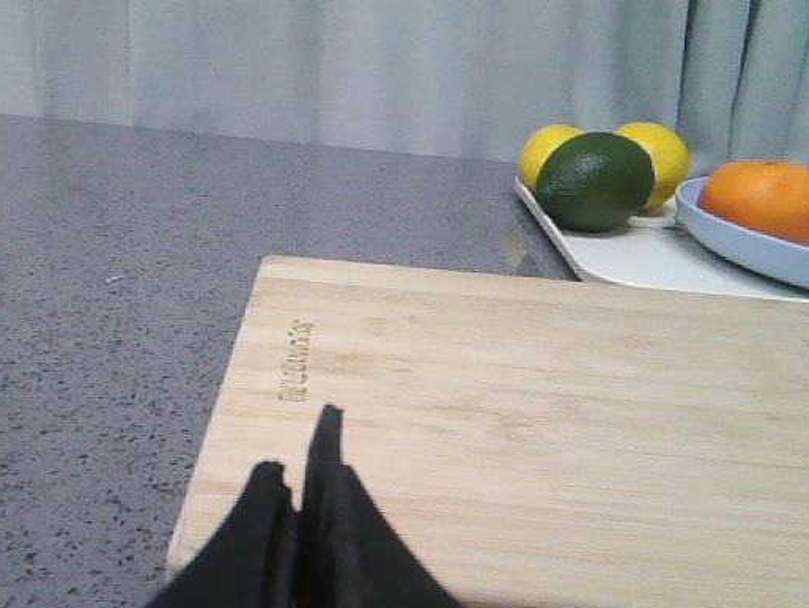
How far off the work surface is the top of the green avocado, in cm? About 6 centimeters
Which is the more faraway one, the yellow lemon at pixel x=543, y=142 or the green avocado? The yellow lemon
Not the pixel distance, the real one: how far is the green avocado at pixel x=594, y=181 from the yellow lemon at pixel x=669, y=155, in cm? About 10 centimeters
